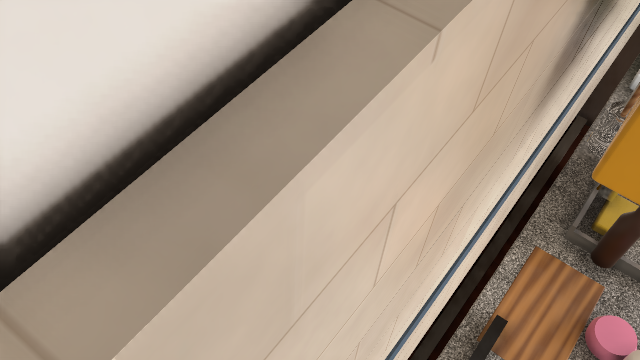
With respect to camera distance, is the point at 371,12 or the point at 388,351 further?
the point at 388,351

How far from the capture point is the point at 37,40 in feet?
0.606

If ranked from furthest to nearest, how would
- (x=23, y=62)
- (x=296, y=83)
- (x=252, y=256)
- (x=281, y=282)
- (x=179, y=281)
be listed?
1. (x=281, y=282)
2. (x=296, y=83)
3. (x=252, y=256)
4. (x=179, y=281)
5. (x=23, y=62)

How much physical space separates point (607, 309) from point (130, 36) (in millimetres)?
1578

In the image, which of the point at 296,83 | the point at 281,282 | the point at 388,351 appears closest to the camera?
the point at 296,83

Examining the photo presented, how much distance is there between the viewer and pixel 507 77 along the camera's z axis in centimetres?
51.4

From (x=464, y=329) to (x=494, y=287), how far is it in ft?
0.488

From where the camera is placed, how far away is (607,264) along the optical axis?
62.10 inches

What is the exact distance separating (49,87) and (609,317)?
1537mm

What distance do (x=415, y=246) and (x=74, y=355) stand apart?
43.5 cm

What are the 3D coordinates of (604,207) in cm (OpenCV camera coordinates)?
(79.1, 7.6, 167.1)

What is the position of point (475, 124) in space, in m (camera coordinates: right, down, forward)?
(0.131, -0.047, 0.507)

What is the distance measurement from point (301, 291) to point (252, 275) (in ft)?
0.271

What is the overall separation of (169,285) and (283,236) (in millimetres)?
67

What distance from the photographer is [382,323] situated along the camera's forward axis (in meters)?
0.695

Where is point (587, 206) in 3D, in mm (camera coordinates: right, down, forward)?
(725, 72, 1630)

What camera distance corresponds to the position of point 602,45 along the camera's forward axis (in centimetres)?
123.7

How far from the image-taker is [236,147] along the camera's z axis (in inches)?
9.64

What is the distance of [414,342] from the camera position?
4.295 feet

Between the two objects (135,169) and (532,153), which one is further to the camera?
(532,153)

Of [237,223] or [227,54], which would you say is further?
[227,54]

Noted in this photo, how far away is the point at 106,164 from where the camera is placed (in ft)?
0.796

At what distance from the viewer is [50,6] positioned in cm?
18.2
